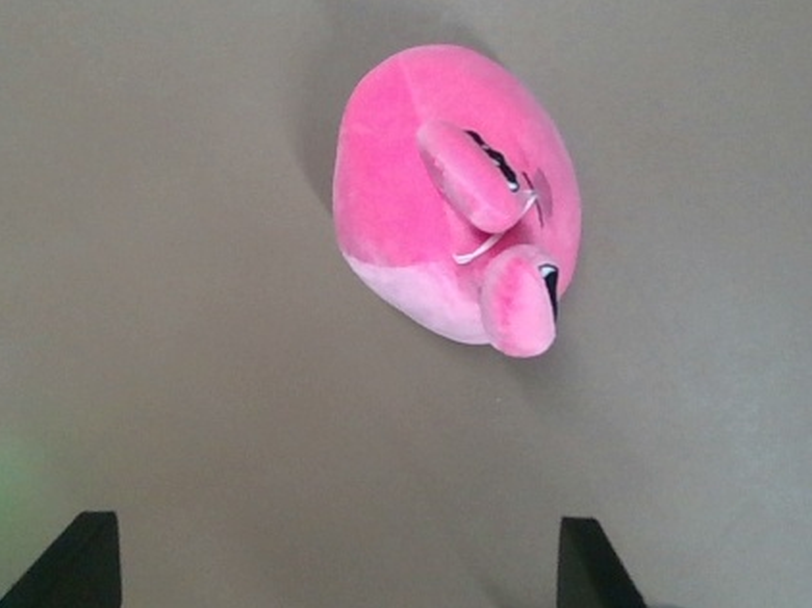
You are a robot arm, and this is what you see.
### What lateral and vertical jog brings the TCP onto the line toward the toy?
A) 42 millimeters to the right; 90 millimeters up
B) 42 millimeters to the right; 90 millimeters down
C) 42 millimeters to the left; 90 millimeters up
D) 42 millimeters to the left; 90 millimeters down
A

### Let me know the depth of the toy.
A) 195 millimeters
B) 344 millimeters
B

